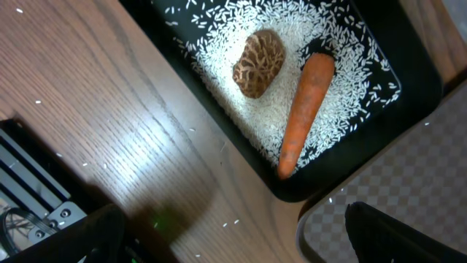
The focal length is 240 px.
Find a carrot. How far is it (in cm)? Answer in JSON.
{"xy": [318, 69], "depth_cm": 22.1}
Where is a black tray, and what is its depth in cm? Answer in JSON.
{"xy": [318, 177], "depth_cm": 26.1}
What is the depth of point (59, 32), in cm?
23.7
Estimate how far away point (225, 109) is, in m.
0.255
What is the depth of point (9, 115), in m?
0.255
